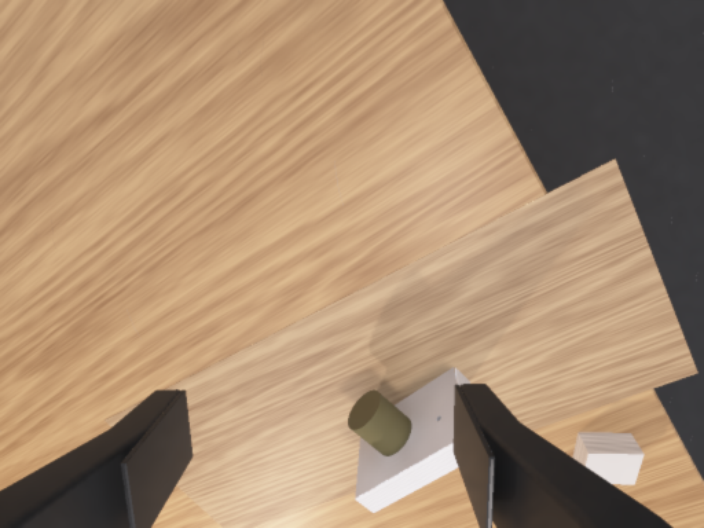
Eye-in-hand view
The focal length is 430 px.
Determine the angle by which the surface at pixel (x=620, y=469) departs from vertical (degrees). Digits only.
90

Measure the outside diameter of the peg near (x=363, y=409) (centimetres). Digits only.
3.8

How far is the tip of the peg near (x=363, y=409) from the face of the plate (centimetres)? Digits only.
3.9

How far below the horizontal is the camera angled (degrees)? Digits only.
63

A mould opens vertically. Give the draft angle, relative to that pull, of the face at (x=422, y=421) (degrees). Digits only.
0

